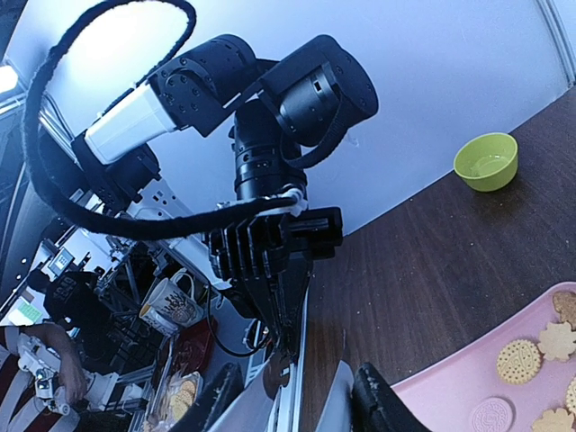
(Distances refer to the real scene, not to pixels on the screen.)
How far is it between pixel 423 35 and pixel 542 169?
12.11 inches

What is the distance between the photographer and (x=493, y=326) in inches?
10.92

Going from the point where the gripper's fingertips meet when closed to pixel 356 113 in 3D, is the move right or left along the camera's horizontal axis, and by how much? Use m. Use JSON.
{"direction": "right", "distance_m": 0.041}

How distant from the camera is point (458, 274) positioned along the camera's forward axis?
364 millimetres

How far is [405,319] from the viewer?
0.377 meters

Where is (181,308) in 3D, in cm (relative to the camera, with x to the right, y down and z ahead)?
(-29.7, 25.2, 75.2)

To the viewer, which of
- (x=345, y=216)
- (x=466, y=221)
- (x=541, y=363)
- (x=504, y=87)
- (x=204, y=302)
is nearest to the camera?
(x=541, y=363)

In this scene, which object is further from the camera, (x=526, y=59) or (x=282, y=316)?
(x=526, y=59)

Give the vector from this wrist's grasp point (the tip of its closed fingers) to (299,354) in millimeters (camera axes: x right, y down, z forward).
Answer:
(9, 173, 369)

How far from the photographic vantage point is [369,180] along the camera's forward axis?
0.621 m

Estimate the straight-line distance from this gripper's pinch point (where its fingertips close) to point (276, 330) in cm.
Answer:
11.9

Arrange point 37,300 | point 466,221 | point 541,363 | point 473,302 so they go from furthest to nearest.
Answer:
1. point 37,300
2. point 466,221
3. point 473,302
4. point 541,363

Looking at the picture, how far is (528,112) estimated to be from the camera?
48.8 centimetres

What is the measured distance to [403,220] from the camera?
20.73 inches

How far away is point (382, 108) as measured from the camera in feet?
1.762

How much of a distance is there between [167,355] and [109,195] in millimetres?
507

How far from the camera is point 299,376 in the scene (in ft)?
1.392

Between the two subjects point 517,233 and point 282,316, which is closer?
point 282,316

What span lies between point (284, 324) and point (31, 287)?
10.127 feet

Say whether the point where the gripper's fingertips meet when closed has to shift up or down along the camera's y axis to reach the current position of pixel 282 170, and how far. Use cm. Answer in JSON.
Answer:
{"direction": "up", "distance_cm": 8.7}

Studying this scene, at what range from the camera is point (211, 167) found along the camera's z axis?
64.2 centimetres

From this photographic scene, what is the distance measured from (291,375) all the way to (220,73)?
429 mm

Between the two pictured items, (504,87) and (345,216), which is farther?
(345,216)

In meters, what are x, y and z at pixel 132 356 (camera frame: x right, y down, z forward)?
(-1.655, 1.480, 2.623)

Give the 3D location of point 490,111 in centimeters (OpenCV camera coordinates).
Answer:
(40.1, -20.7, 50.5)

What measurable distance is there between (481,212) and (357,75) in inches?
12.90

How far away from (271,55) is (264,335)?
0.524 meters
